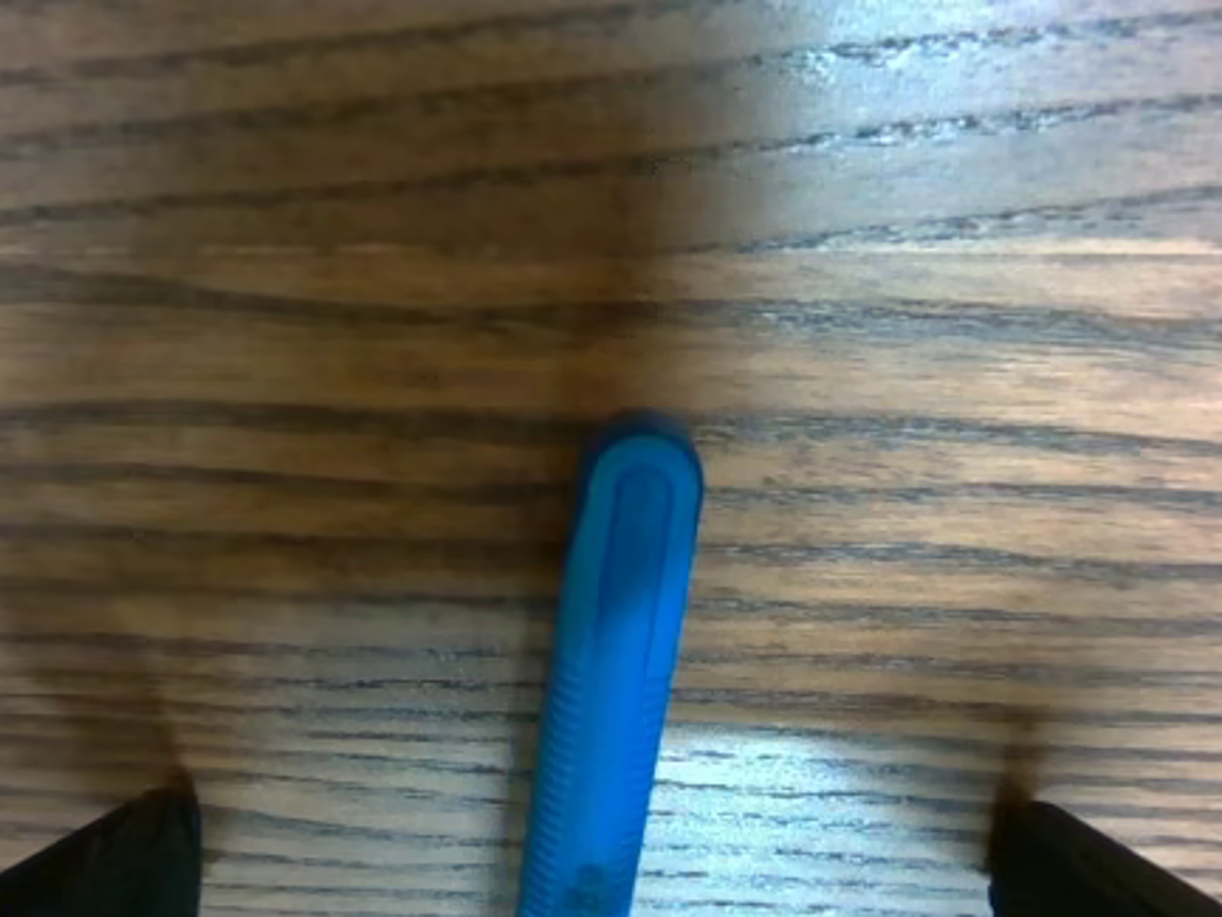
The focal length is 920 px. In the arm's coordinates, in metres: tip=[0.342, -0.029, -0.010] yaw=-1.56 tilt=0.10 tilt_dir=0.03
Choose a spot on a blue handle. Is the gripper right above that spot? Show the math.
Blue handle: pixel (613, 709)
Spot straight below the gripper: (592, 834)
Offset right in the image ≈ 0.002 m
Offset up in the image ≈ 0.022 m
Image right, in the arm's axes = (cos(yaw), sin(yaw)) = (cos(-1.56), sin(-1.56)) = (0.011, -1.000)
Image up, in the arm's axes = (-sin(yaw), cos(yaw)) = (1.000, 0.011)
Move = offset right × image right + offset up × image up = 0.002 × (0.011, -1.000) + 0.022 × (1.000, 0.011) = (0.022, -0.002) m
New position = tip + move = (0.342, -0.029) + (0.022, -0.002) = (0.364, -0.031) m
Length of the move = √(0.022² + (-0.002)²) = 0.022 m
Lined up (within 0.02 m)? 0.022 ≥ 0.02, so no
